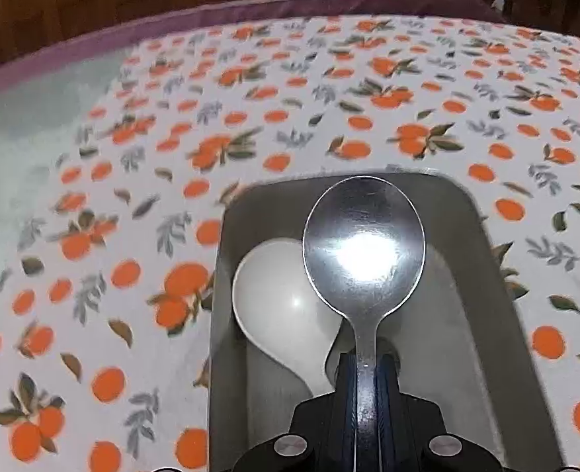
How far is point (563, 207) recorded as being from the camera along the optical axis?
244mm

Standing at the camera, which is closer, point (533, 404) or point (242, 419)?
point (533, 404)

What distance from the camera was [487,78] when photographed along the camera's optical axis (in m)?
0.378

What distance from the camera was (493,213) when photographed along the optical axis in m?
0.247

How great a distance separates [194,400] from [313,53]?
38.7cm

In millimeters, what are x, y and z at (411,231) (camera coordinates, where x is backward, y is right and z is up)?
(-136, 41, 2)

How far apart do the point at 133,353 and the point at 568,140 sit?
1.251 ft

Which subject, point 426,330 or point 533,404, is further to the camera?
point 426,330

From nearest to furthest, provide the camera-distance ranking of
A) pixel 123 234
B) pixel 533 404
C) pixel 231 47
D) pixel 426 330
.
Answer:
pixel 533 404, pixel 426 330, pixel 123 234, pixel 231 47

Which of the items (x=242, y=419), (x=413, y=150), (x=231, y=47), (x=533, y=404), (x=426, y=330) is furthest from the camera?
(x=231, y=47)

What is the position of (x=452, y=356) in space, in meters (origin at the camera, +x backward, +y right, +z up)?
(-0.184, 0.079, -0.060)

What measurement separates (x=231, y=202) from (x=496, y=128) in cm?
24.9

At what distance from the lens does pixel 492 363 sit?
0.165 m

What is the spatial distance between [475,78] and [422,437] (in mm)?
404

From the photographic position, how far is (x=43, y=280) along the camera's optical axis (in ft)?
0.829

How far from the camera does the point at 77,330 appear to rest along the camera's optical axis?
8.76 inches

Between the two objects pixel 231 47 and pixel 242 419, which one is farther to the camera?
pixel 231 47

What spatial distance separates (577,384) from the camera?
0.161 metres

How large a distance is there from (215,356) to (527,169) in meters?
0.264

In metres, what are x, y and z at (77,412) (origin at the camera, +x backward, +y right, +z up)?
(-0.187, -0.121, -0.091)

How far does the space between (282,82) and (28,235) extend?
276 millimetres

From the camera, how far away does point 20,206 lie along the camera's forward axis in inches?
12.56

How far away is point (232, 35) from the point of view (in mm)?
508
